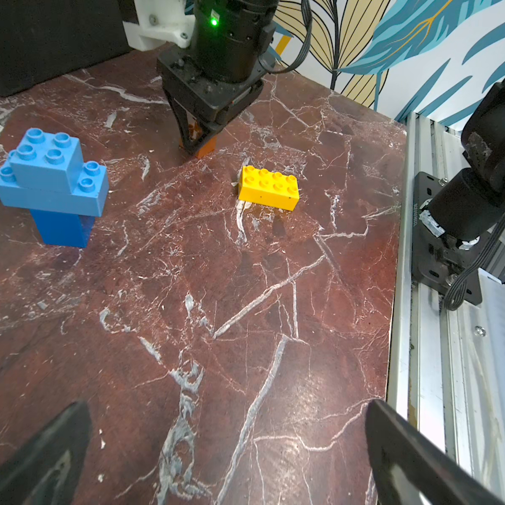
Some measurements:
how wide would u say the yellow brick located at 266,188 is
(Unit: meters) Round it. 0.04 m
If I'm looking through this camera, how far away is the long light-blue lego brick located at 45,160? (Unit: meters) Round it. 0.18 m
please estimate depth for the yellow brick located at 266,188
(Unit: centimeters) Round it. 30 cm
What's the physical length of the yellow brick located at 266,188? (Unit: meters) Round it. 0.06 m
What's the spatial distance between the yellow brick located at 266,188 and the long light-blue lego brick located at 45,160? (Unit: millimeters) 201 mm
